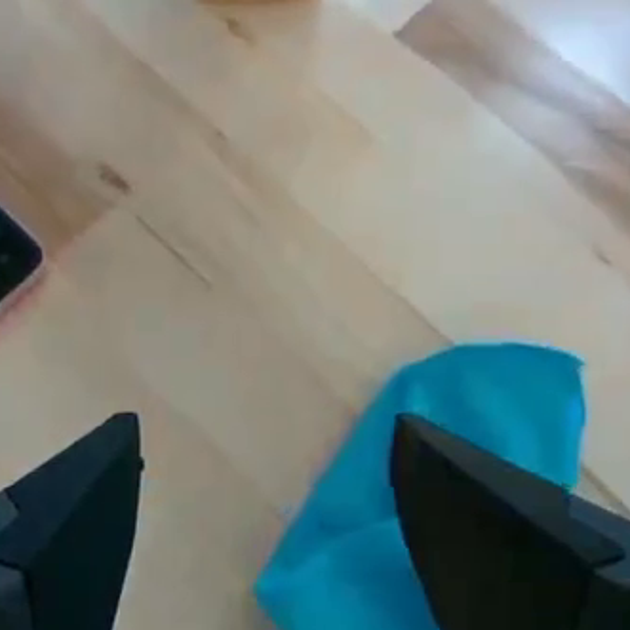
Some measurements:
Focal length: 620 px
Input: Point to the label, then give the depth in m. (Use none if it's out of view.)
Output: none
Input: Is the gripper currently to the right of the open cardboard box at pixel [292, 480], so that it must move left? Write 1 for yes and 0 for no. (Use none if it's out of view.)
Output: none
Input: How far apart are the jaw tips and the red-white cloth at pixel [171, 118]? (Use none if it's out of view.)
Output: none
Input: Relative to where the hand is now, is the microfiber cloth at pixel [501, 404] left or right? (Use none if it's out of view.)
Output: right
